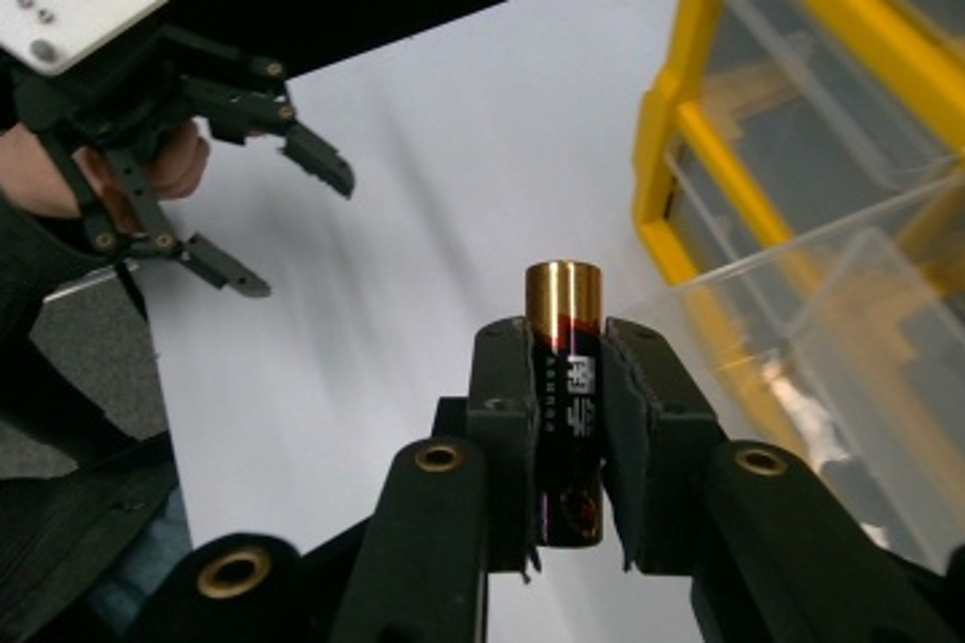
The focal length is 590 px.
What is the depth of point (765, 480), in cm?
6.4
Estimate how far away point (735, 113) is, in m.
0.25
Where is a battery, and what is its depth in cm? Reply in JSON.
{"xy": [564, 282], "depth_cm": 10.9}
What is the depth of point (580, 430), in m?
0.10
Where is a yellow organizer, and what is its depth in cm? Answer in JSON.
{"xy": [856, 148], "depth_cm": 17.5}
